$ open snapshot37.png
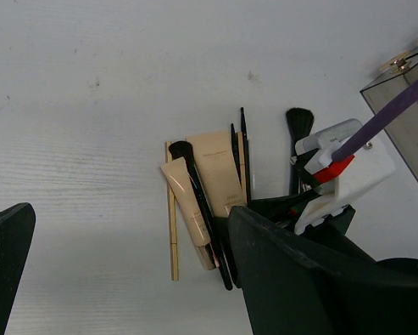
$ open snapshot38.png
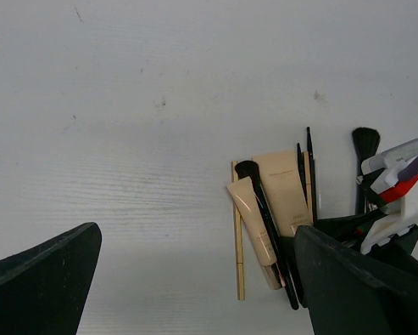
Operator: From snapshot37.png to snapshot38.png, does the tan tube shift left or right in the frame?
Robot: Right.
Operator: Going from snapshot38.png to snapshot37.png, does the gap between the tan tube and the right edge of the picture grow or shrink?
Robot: Grow.
